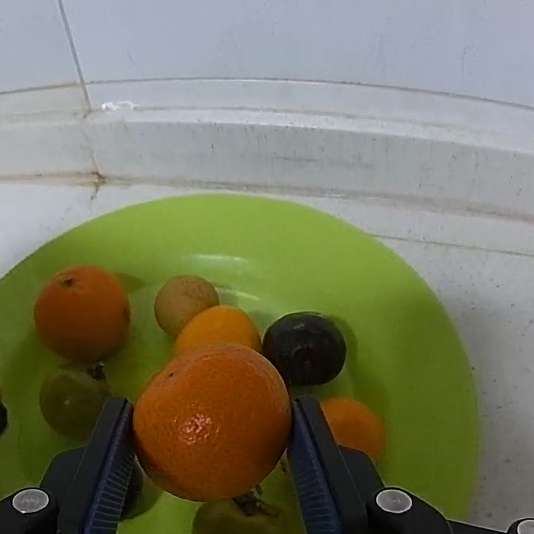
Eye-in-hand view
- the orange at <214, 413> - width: 1.5 inches
